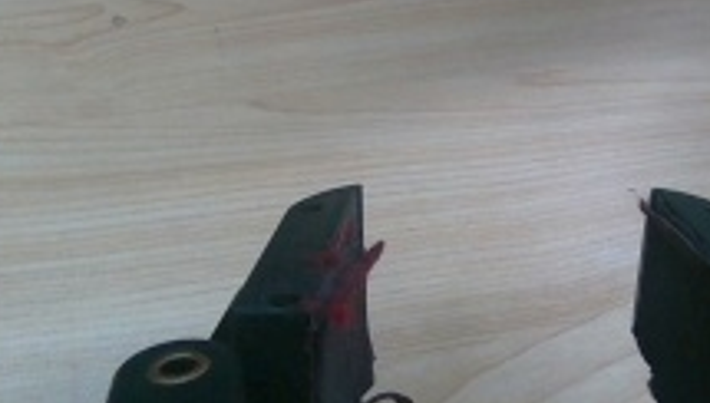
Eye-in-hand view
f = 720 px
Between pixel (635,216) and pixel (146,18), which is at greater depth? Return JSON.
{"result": "pixel (146,18)"}

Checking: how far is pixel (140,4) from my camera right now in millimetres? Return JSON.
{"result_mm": 255}

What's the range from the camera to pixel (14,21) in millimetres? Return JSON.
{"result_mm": 244}

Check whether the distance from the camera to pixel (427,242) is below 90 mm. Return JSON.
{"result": false}

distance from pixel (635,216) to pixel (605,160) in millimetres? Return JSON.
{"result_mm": 23}

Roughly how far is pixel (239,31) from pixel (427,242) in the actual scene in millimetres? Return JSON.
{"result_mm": 103}

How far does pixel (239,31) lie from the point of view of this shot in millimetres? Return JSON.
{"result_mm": 251}

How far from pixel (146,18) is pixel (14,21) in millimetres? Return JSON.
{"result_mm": 40}

